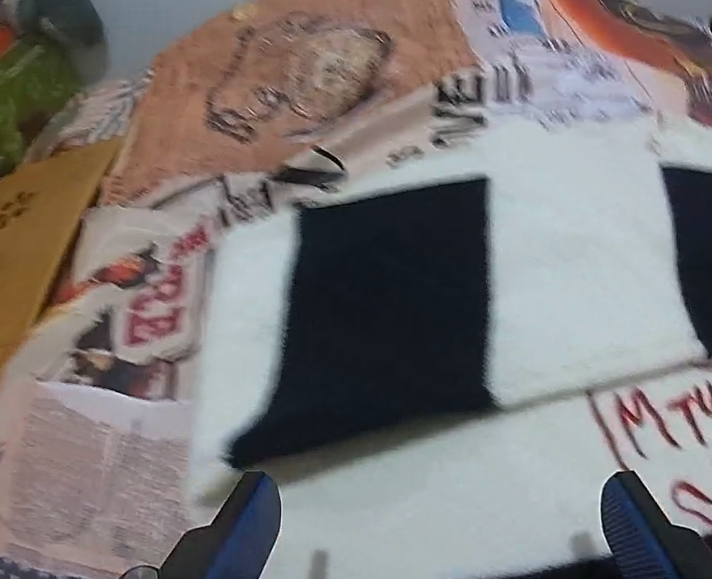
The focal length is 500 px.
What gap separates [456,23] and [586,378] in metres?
0.49

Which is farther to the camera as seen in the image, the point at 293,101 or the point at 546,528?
the point at 293,101

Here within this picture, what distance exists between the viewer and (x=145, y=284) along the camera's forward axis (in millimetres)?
352

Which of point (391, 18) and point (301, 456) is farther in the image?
point (391, 18)

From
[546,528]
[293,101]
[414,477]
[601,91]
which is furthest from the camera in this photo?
[293,101]

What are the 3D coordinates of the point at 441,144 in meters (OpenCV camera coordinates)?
(0.059, -0.106, 0.349)

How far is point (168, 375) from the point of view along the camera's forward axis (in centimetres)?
26.0

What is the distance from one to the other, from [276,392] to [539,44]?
0.38 meters

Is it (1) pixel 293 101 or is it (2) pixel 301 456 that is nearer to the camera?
(2) pixel 301 456

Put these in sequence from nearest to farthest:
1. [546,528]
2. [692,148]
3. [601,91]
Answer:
[546,528] < [692,148] < [601,91]

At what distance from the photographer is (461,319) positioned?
0.21 metres

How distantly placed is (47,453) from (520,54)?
45.0 cm

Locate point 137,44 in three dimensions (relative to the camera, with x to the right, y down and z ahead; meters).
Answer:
(-0.698, -0.763, 1.302)

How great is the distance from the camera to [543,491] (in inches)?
5.95

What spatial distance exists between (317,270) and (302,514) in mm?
118

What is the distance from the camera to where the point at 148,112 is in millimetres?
551

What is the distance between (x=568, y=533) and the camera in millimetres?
135

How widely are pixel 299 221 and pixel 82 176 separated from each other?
1.544 feet

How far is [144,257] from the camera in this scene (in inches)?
14.88

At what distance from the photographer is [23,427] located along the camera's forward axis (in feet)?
0.80

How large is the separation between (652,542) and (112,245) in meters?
0.42

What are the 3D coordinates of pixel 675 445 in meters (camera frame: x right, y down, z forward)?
(0.119, 0.057, 0.152)

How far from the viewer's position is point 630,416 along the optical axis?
6.57 inches
